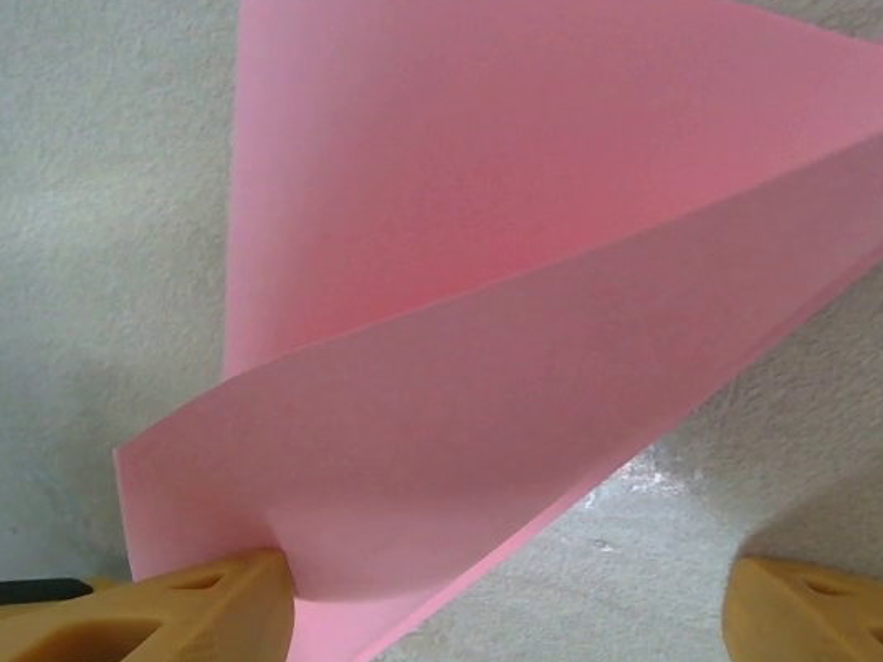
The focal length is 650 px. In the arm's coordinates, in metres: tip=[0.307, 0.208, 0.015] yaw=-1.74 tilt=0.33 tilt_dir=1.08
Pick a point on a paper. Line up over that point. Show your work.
Paper: at (546, 187)
Where the gripper would land: (528, 555)
Offset right in the image ≈ 0.003 m
Offset up in the image ≈ 0.055 m
Image right, in the arm's axes = (cos(yaw), sin(yaw)) = (cos(-1.74), sin(-1.74)) = (-0.168, -0.986)
Image up, in the arm's axes = (-sin(yaw), cos(yaw)) = (0.986, -0.168)
Move = offset right × image right + offset up × image up = 0.003 × (-0.168, -0.986) + 0.055 × (0.986, -0.168) = (0.054, -0.012) m
Goal = tip + move = (0.307, 0.208) + (0.054, -0.012) = (0.361, 0.196) m
Length of the move = √(0.054² + (-0.012)²) = 0.055 m
Lined up to begin with (within 0.02 m)? 0.055 ≥ 0.02, so no
